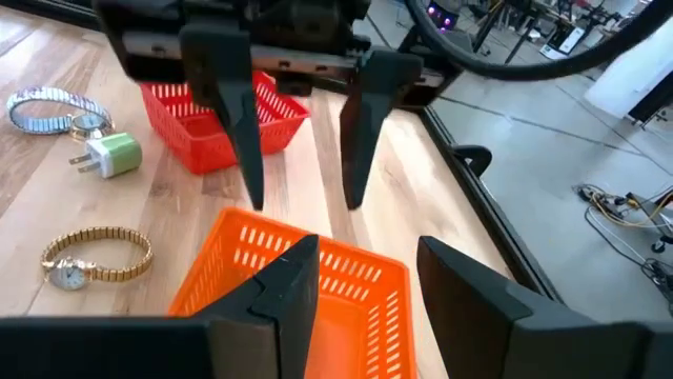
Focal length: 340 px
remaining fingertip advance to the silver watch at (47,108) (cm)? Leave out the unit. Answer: 22.1
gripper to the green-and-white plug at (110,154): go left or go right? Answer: left
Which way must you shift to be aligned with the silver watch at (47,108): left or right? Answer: left
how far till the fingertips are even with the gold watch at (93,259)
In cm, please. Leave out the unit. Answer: 12.0
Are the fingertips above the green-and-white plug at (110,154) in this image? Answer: no
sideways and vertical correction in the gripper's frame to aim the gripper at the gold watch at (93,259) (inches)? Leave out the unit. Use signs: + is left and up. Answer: (+7.5, -3.1)
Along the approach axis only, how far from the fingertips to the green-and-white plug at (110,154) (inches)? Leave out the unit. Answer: 7.5
